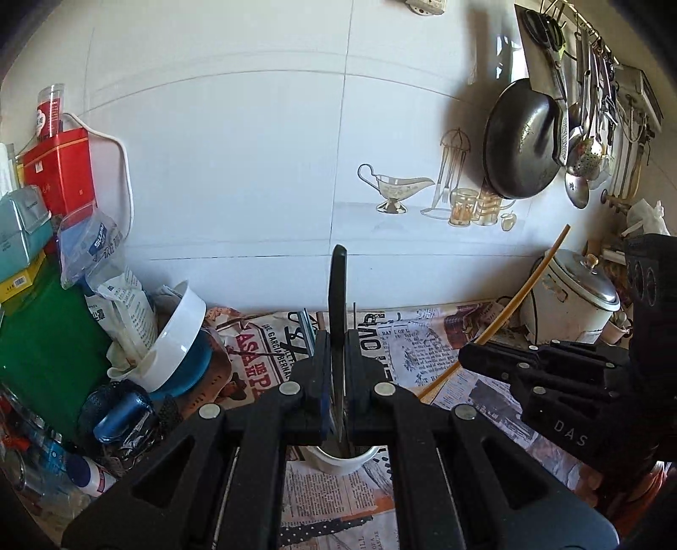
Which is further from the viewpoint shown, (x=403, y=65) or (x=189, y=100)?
(x=403, y=65)

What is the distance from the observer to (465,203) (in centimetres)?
42.5

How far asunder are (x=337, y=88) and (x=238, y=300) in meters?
0.392

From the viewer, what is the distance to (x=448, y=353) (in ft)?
1.607

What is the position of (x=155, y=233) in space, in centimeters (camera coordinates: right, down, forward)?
(-30.8, -6.5, 35.3)

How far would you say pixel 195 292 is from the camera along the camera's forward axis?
429 mm

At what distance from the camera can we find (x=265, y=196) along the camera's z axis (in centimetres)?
36.5

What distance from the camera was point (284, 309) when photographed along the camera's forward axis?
48.6 centimetres

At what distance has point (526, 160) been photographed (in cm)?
31.5

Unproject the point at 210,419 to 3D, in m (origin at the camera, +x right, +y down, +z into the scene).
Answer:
(-0.039, 0.045, 0.063)

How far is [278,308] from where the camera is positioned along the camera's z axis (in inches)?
18.95

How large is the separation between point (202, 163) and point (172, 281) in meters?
0.223

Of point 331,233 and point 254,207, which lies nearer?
point 254,207

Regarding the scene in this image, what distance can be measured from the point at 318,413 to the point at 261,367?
0.401 m

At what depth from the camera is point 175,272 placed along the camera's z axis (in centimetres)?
39.9

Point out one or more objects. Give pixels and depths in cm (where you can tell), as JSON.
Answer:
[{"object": "black wok", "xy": [521, 144], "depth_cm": 29.5}, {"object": "white cup", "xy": [345, 463], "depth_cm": 23.0}, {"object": "rice cooker", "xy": [571, 301]}, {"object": "dark green chopstick", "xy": [337, 296], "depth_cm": 12.9}]

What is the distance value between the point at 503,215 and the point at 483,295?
21.2 cm

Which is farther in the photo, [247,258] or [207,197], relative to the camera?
[247,258]
